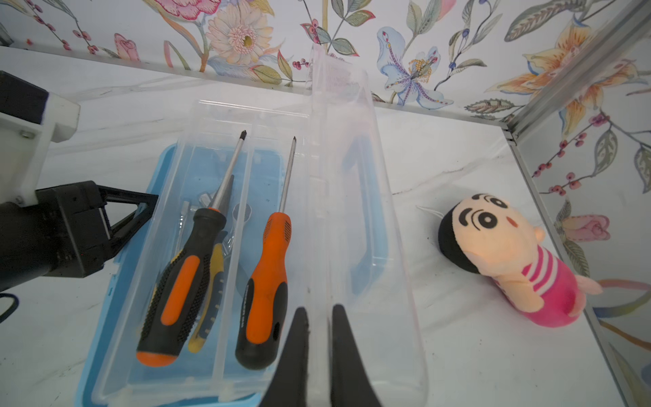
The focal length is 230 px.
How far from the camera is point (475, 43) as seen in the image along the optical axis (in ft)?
1.410

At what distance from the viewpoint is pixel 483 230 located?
0.281 meters

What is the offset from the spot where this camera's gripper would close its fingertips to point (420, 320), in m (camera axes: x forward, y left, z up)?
(0.208, -0.139, -0.109)

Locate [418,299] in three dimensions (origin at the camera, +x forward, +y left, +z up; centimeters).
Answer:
(31.5, -14.1, -13.9)

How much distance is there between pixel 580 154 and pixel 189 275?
66.2cm

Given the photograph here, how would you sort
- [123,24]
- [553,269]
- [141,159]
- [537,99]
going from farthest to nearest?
[537,99]
[123,24]
[141,159]
[553,269]

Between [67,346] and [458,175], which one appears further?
[458,175]

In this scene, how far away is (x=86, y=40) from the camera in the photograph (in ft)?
1.637

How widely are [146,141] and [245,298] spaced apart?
385 mm

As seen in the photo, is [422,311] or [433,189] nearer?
[422,311]

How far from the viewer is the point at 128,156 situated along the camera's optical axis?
37.8 cm

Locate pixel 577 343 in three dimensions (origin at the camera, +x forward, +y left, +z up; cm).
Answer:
(30.9, -35.3, -19.2)

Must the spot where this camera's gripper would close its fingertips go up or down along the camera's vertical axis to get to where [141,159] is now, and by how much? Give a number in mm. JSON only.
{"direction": "up", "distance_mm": 101}

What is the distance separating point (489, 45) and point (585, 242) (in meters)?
0.378

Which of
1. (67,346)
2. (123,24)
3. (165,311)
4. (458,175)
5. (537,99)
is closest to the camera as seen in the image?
(165,311)

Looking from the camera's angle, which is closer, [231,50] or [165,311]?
[165,311]

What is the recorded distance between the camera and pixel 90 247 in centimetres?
17.7

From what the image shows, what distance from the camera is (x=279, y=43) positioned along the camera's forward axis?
1.521 feet

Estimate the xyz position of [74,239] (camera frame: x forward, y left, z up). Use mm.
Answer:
(168, 179, -33)

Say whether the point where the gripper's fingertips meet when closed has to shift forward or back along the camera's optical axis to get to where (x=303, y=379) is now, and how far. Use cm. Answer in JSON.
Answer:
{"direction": "back", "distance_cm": 3.0}

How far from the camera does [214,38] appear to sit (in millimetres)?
468

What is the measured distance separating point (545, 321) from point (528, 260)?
7.3cm

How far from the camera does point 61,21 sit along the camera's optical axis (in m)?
0.470

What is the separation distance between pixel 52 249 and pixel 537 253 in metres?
0.498

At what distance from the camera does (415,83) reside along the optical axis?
50.3 cm

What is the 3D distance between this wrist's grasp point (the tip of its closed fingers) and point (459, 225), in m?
0.276

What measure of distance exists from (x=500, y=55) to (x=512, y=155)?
0.188 meters
